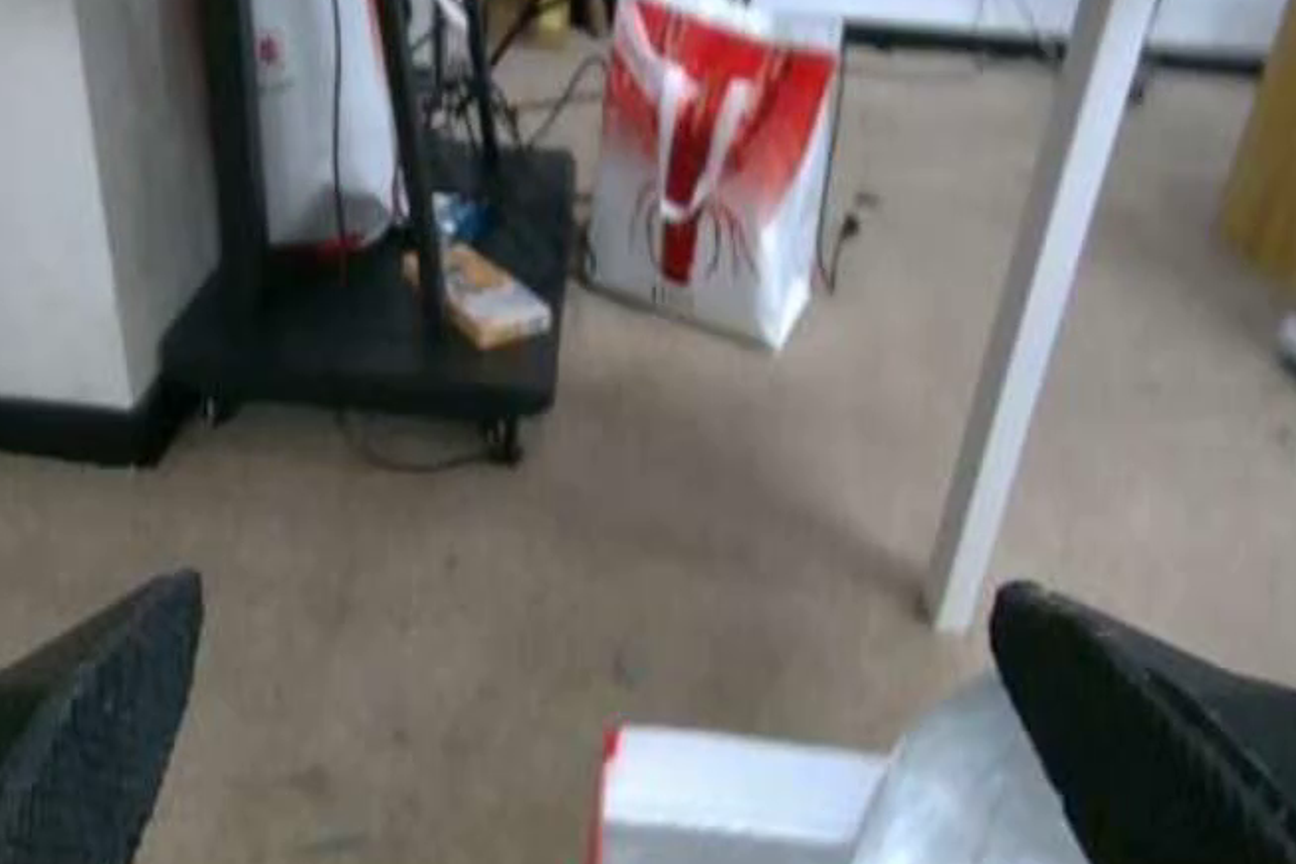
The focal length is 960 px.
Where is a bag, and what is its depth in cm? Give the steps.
Position in the image: (716, 117)
Endpoints: (600, 141), (824, 172)
Size in the image = √((824 − 600)² + (172 − 141)²) = 226 px
Actual size ≈ 28.9 cm
Distance = focal length × actual size ÷ size in the image = 960 × 28.9 ÷ 226 = 122.8 cm
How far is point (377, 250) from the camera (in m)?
1.189
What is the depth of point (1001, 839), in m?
0.345
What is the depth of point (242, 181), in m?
0.975
